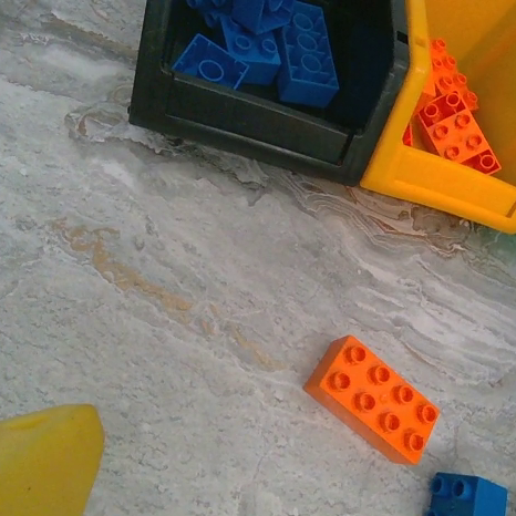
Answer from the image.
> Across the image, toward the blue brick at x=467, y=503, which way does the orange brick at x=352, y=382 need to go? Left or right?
right
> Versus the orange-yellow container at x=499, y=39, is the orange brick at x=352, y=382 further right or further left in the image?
left
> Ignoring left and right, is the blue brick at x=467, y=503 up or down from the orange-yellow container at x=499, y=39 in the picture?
down
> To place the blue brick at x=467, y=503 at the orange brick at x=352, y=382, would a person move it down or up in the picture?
up
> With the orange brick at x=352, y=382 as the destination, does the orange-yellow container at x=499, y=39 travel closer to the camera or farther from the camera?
closer
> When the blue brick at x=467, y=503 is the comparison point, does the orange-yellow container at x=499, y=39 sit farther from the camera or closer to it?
farther
